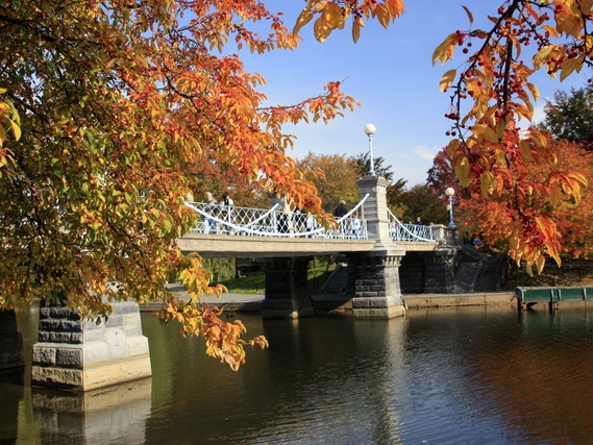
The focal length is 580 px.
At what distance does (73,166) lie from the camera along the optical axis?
479 centimetres

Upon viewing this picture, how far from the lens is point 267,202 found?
35.7 metres

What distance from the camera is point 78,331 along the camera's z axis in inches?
423

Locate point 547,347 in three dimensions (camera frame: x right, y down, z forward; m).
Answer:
(5.95, 2.96, 13.64)

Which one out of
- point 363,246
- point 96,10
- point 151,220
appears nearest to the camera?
point 151,220

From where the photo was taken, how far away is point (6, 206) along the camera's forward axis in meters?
5.92

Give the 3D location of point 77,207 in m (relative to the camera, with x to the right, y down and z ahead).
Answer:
(-1.87, -0.12, 5.02)

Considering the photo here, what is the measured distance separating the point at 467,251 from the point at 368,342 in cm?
1502

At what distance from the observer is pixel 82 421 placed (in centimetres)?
919

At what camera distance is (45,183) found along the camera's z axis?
5721mm

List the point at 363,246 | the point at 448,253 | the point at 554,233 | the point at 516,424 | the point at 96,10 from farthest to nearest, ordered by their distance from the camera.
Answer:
the point at 448,253, the point at 363,246, the point at 516,424, the point at 96,10, the point at 554,233

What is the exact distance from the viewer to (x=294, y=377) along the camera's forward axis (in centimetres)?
1178

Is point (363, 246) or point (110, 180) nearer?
point (110, 180)

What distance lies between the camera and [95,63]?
16.1 feet

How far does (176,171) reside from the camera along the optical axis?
5.45m

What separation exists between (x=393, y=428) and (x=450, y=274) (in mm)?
19864

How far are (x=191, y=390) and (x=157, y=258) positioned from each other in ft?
21.4

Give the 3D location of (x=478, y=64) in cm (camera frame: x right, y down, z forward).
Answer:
(82, -71, 260)

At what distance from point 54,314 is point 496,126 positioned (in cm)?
1053

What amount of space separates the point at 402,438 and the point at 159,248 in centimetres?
459

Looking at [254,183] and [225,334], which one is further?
[254,183]

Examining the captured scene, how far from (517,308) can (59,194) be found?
19.3 meters

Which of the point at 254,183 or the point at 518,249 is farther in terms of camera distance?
the point at 254,183
